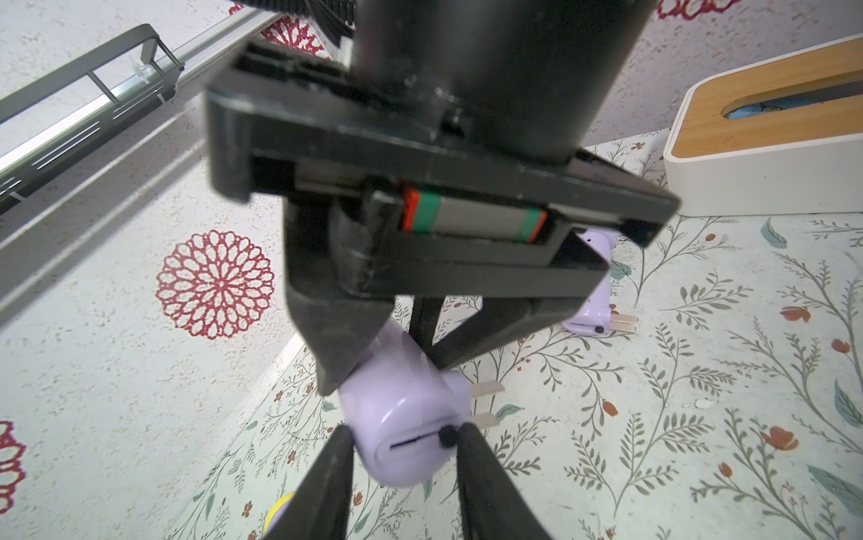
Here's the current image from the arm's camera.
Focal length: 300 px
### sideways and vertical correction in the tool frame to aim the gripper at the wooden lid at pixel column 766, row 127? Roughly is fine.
The in-plane displacement from the gripper axis to the wooden lid at pixel column 766, row 127 amounts to 0.27 m to the right and 0.07 m up.

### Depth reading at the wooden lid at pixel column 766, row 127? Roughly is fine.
That's 0.23 m.

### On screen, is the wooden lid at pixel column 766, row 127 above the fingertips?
Yes.

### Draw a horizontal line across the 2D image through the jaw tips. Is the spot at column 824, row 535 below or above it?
In the 2D image, the spot at column 824, row 535 is below the jaw tips.

